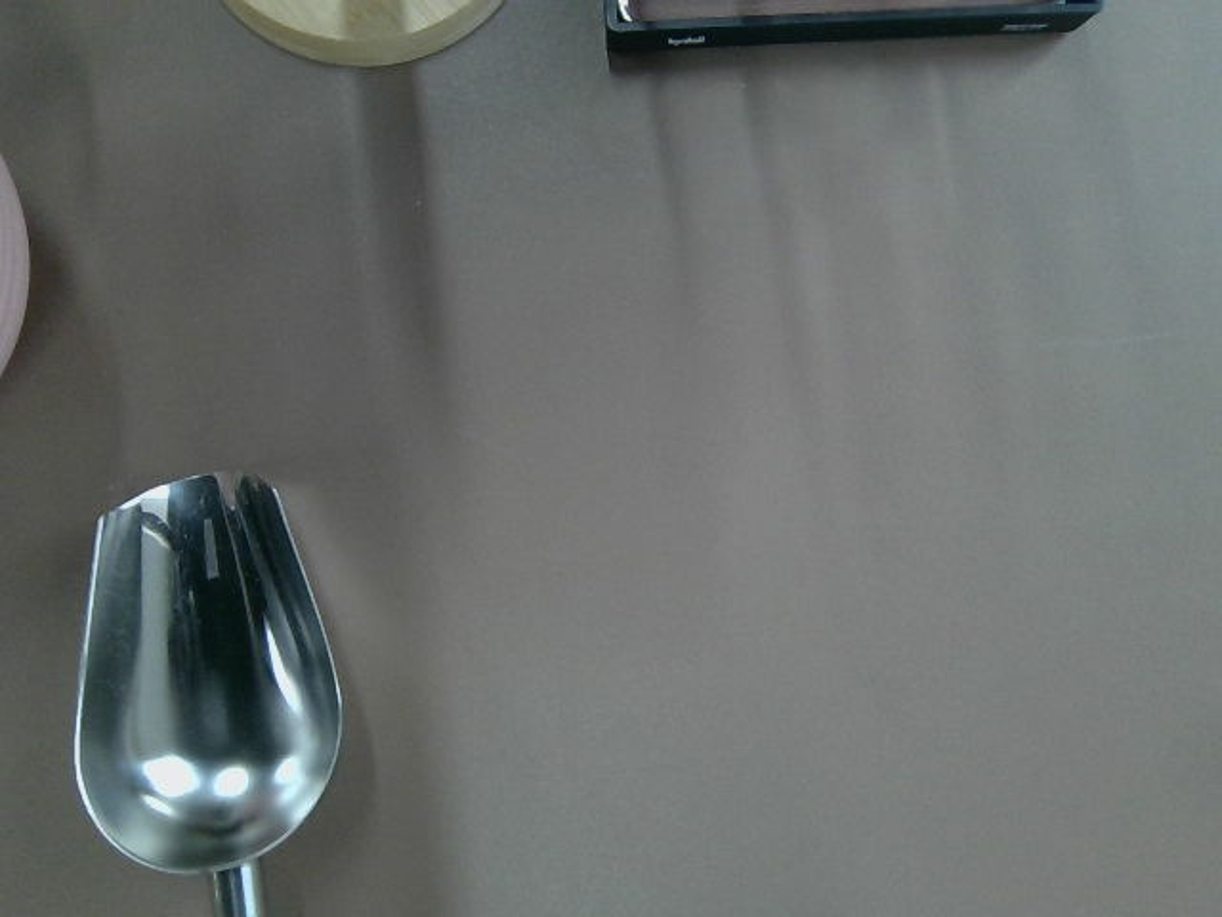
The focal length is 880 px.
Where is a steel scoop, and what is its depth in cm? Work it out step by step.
Location: (210, 692)
Endpoints: (198, 870), (225, 475)
Size in the image = sqrt((225 - 198)^2 + (870 - 475)^2) = 396 px
Actual size: about 14.6 cm
Distance = focal length * actual size / size in the image = 880 * 14.6 / 396 = 32.4 cm
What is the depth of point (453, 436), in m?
0.370
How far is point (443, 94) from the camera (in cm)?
37.5
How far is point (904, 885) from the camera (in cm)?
37.1
